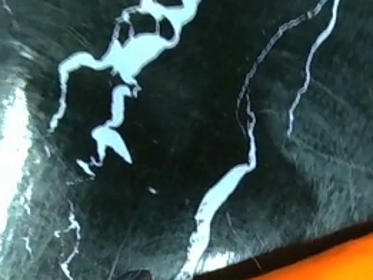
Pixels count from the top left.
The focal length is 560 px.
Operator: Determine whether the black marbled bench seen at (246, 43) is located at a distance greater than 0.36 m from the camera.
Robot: no
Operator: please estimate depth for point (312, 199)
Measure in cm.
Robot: 18.0 cm
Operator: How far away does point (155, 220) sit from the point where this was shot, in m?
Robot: 0.176 m
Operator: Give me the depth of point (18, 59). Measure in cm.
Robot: 16.6 cm
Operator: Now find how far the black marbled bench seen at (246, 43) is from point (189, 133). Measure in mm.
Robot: 32 mm
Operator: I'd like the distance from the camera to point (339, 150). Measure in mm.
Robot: 178 mm
